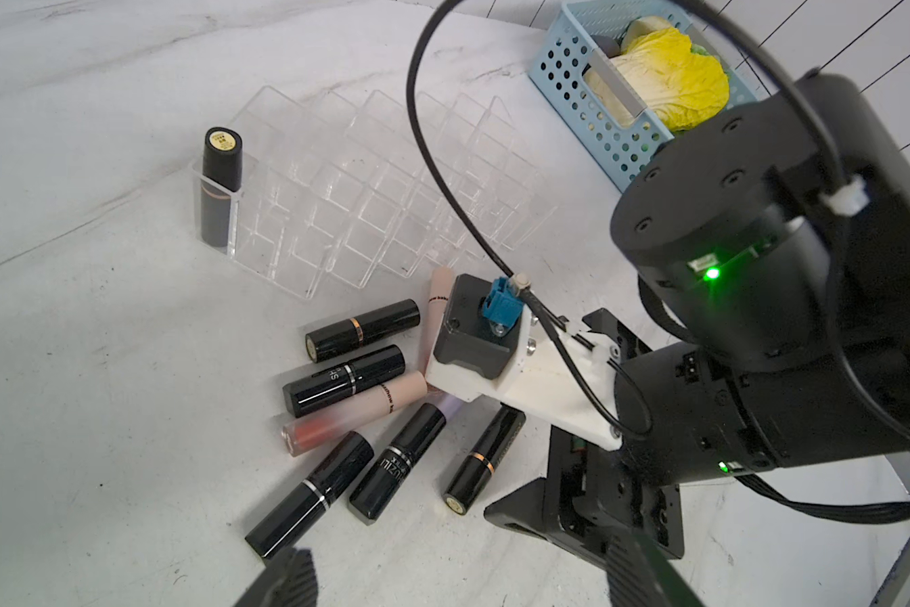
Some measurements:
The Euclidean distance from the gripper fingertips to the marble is 0.226 metres.
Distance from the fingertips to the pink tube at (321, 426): 0.182 metres.
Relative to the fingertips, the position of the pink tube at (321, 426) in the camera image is higher.
